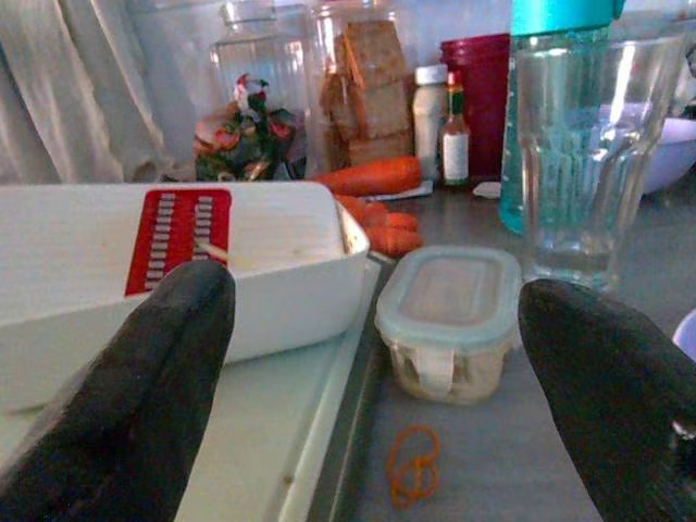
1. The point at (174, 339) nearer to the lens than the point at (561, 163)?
Yes.
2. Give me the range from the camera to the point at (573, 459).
0.080 metres.
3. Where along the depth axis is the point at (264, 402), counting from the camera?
0.188 metres.
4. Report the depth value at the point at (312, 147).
0.542 metres.
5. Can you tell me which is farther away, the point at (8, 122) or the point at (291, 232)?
The point at (8, 122).
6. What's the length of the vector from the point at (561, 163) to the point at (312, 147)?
0.346 metres.
